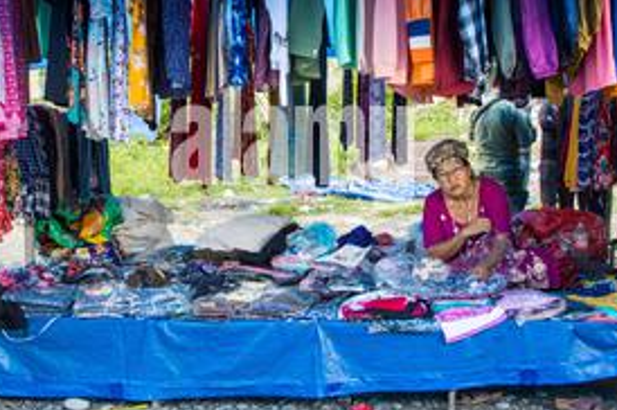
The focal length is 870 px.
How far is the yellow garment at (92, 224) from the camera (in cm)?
573.4
